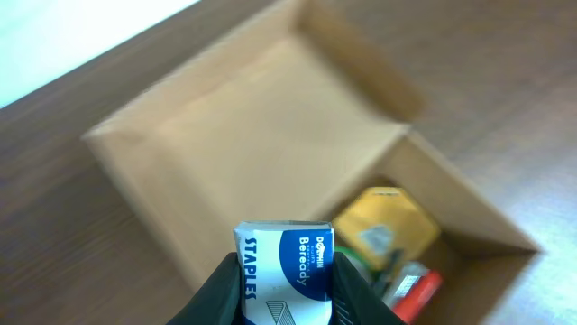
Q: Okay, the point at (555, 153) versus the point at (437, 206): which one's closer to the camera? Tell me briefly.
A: That's the point at (437, 206).
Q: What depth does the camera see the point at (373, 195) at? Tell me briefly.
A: It's 12.4 in away.
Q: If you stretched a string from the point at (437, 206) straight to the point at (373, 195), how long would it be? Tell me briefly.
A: It's about 2.5 in.
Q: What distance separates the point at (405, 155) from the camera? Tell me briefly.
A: Looks like 10.7 in.
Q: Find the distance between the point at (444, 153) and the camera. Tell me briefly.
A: About 13.6 in.
